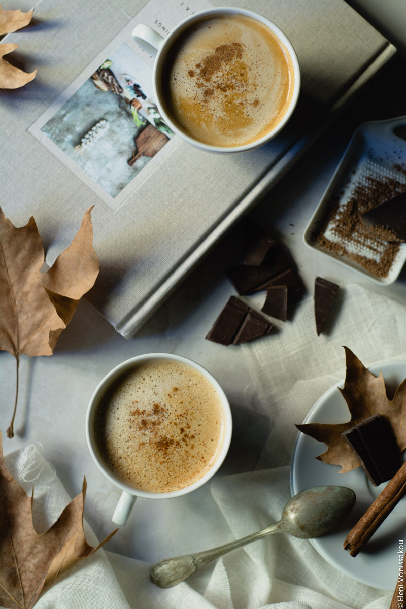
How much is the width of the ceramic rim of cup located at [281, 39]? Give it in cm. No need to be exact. Approximately 8 centimeters.
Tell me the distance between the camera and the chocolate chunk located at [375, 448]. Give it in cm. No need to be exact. Approximately 38 centimeters.
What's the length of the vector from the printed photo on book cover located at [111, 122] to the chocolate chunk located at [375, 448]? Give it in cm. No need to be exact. Approximately 25 centimeters.
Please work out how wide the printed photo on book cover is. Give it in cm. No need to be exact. Approximately 7 centimeters.
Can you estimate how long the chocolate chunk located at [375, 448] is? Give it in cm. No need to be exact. Approximately 4 centimeters.
